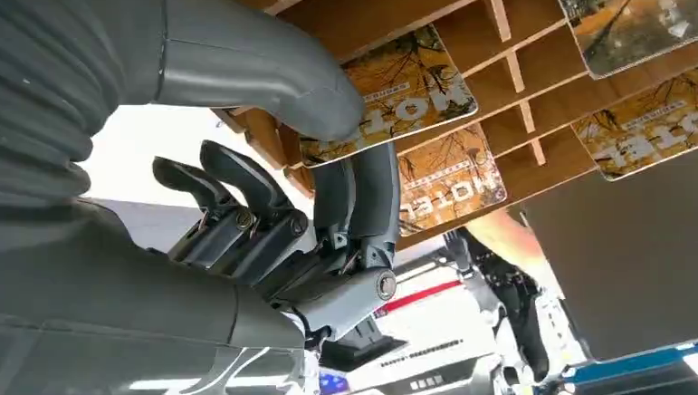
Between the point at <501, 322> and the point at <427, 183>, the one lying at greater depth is the point at <501, 322>.
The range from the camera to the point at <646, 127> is 0.151 m.
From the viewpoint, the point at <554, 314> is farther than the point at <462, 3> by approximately 1.716 m.
